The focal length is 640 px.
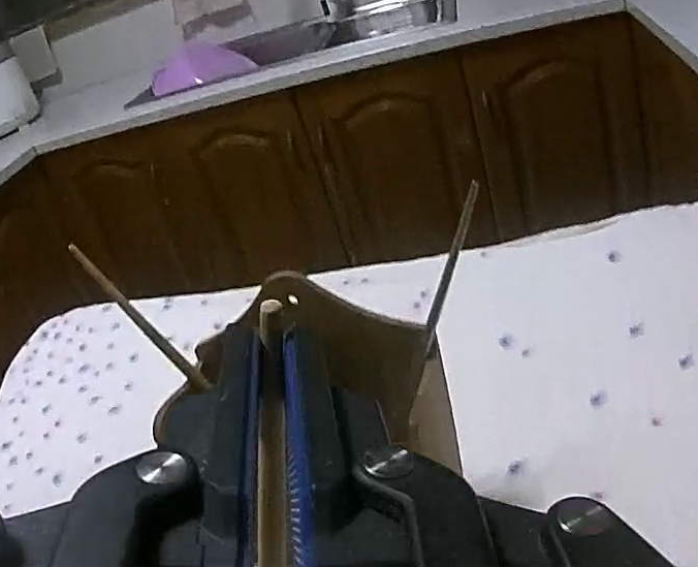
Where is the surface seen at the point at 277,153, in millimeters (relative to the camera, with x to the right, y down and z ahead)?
(-155, -282, 1362)

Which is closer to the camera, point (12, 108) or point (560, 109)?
point (560, 109)

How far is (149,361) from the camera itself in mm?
617

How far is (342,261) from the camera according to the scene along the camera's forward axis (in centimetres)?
150.4

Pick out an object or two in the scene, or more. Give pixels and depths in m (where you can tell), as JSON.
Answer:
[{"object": "holder", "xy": [384, 346], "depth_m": 0.336}, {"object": "pale chopstick", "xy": [273, 501]}]

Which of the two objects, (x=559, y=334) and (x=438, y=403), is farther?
(x=559, y=334)

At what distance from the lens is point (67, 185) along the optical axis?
150.2cm

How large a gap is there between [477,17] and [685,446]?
1055mm

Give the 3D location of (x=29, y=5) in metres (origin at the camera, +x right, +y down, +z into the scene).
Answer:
(-1.154, -0.989, 1.942)

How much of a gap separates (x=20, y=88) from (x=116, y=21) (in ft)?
1.262

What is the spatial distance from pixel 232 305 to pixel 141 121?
87.5cm

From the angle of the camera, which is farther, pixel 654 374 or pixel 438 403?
pixel 654 374

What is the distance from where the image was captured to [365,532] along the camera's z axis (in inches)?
2.91

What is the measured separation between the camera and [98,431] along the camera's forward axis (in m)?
0.545

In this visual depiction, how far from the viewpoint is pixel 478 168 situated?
1.312 meters

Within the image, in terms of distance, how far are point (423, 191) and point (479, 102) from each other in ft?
0.770

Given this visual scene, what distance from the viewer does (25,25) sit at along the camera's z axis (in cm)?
198.1

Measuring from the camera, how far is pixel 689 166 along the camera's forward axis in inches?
36.40
